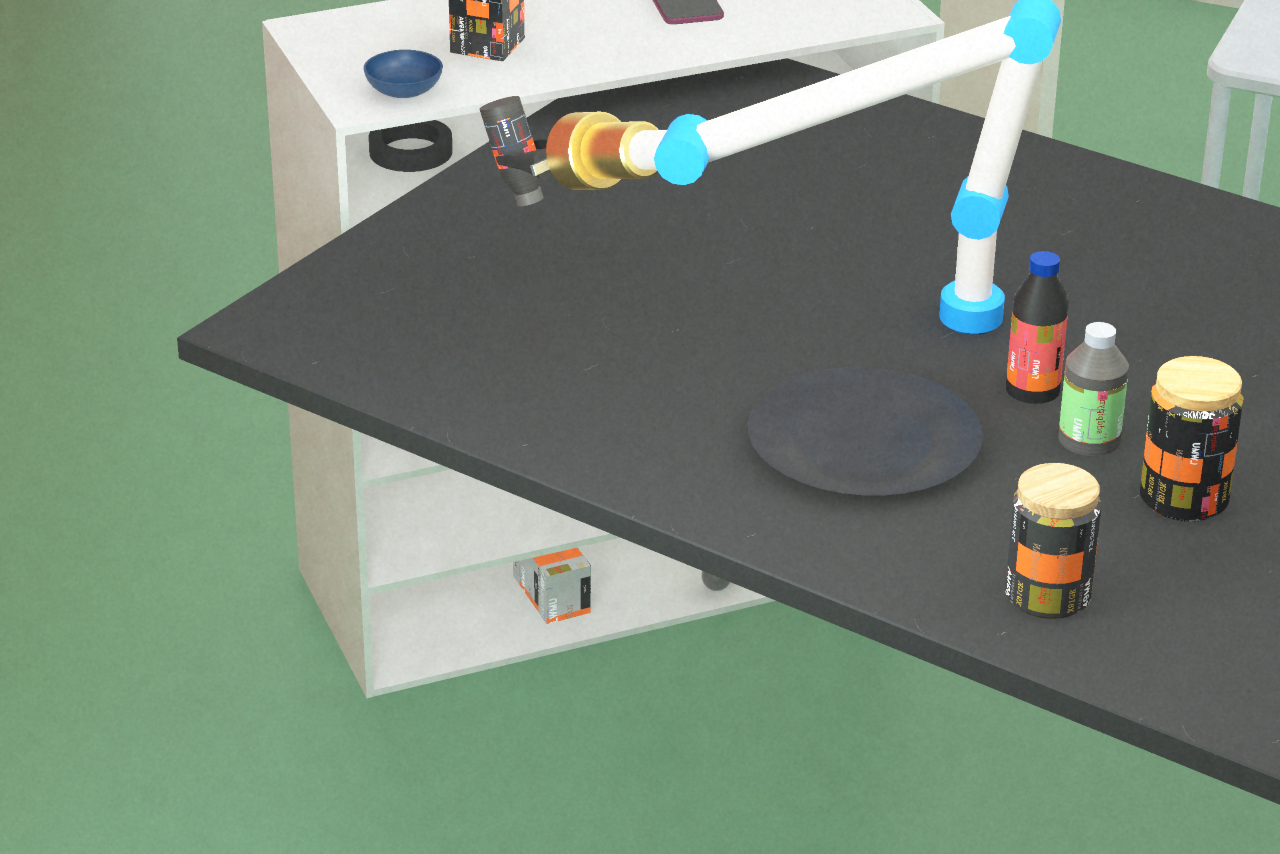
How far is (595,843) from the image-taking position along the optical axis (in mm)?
3736

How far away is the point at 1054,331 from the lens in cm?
305.4

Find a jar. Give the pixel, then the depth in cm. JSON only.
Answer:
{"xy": [1191, 438], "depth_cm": 286.2}

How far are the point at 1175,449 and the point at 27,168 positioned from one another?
286.8 cm

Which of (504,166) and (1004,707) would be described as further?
(1004,707)

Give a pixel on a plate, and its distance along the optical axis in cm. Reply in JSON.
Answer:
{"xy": [865, 431], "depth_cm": 304.4}

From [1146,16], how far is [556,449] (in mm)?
3058

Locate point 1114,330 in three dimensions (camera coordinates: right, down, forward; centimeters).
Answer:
(47.2, -9.6, 297.1)

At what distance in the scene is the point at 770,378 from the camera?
3136mm

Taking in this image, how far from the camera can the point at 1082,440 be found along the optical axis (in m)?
3.009

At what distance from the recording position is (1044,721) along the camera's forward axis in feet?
12.948

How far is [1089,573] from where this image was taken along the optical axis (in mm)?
2770

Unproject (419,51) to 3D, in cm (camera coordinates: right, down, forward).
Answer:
(-26.7, -45.5, 362.0)

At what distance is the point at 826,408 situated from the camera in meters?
3.080

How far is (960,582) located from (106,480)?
6.286 ft

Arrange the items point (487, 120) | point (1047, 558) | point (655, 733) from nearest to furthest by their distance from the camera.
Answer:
point (1047, 558) → point (487, 120) → point (655, 733)

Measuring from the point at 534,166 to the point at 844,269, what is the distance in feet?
1.296

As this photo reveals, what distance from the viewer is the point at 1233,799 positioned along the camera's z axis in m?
3.816

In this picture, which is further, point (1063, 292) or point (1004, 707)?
point (1004, 707)
